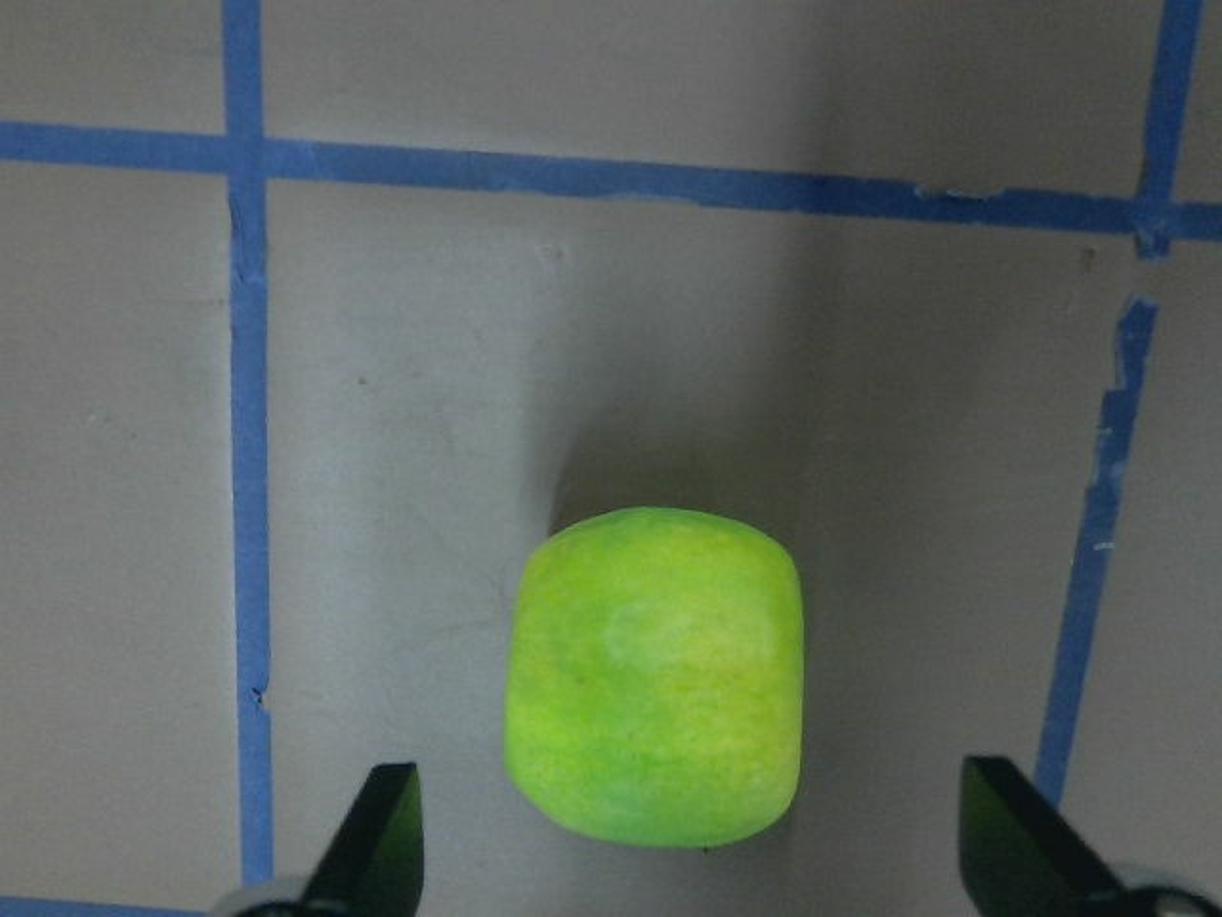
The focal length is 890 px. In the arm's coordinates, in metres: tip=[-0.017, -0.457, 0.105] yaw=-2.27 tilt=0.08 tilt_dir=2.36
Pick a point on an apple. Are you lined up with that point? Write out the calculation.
Apple: pixel (655, 686)
Spot straight below the gripper: (677, 717)
Error right in the picture ~ -0.004 m
Error up in the picture ~ 0.007 m
Picture right, in the arm's axes = (cos(yaw), sin(yaw)) = (cos(-2.27), sin(-2.27)) = (-0.644, -0.765)
Picture up, in the arm's axes = (-sin(yaw), cos(yaw)) = (0.765, -0.644)
Move = error right * picture right + error up * picture up = -0.004 * (-0.644, -0.765) + 0.007 * (0.765, -0.644) = (0.008, -0.001) m
Target = tip + move = (-0.017, -0.457) + (0.008, -0.001) = (-0.009, -0.458) m
Distance to move = sqrt(0.008**2 + (-0.001)**2) = 0.008 m
Lined up (within 0.02 m)? 0.008 < 0.02, so yes
